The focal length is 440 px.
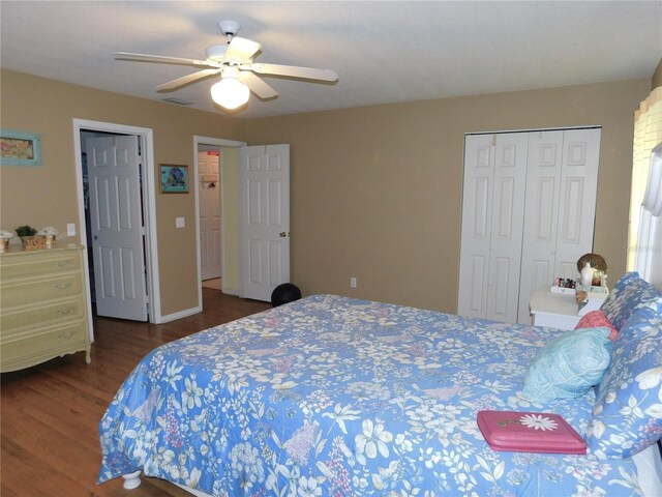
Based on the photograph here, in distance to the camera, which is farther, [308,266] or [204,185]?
[204,185]

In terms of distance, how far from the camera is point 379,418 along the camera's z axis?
61.9 inches

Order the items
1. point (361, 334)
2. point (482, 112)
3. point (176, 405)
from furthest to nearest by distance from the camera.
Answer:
point (482, 112) > point (361, 334) > point (176, 405)

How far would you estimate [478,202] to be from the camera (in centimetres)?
454

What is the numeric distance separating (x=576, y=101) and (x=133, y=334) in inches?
191

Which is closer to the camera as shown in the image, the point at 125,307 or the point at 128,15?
the point at 128,15

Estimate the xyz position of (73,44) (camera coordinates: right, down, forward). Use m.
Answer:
(-1.73, -1.37, 2.96)

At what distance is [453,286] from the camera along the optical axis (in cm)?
476

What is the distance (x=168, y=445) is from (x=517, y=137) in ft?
13.0

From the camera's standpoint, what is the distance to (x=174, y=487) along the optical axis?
2248 mm

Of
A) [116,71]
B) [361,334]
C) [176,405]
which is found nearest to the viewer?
[176,405]

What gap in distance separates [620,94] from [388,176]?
226cm

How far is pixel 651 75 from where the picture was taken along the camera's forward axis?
11.9 ft

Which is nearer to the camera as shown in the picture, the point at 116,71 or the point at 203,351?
the point at 203,351

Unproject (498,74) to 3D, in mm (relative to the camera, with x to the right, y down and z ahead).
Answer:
(1380, -1440, 3641)

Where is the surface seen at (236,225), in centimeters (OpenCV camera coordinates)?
(-136, -33, 634)

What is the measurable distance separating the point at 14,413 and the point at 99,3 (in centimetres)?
265

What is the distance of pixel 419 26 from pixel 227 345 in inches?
83.7

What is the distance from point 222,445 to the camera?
184cm

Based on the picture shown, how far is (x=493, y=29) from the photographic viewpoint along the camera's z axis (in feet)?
8.73

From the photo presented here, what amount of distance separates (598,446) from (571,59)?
114 inches

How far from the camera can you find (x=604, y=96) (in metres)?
3.89

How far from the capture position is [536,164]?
424cm
